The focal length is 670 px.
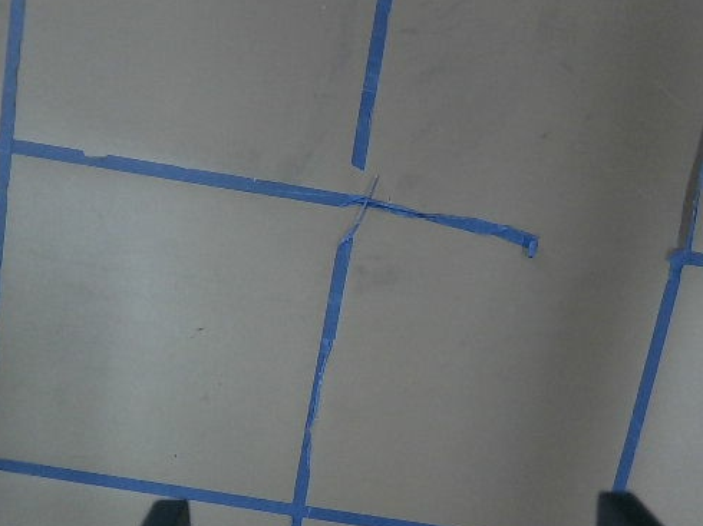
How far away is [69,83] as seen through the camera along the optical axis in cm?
45.3

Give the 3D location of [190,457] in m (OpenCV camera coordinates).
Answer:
(-0.121, 0.147, 0.496)

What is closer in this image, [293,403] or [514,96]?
[514,96]

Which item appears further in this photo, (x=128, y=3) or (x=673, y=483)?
(x=673, y=483)

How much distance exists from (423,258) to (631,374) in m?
0.18

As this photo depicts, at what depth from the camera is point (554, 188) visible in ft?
1.54

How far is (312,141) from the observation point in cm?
46.3

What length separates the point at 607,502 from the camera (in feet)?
0.46

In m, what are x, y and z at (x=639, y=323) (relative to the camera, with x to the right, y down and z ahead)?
(0.209, 0.044, 0.487)

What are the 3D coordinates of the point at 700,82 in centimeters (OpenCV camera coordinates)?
(23.9, -12.4, 46.1)

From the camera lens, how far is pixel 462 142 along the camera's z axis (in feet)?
1.52

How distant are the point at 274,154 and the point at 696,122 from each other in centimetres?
29.3

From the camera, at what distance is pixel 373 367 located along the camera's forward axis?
48.8 centimetres

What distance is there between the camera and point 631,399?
1.627 ft

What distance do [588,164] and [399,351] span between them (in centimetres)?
18.8

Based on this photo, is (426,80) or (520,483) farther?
(520,483)

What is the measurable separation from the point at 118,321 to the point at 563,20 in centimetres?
37.4

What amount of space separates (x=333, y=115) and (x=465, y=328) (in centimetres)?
17.9

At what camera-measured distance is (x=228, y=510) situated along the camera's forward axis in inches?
19.80

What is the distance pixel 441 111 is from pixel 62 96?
0.26m

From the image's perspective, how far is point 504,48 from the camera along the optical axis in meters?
0.46
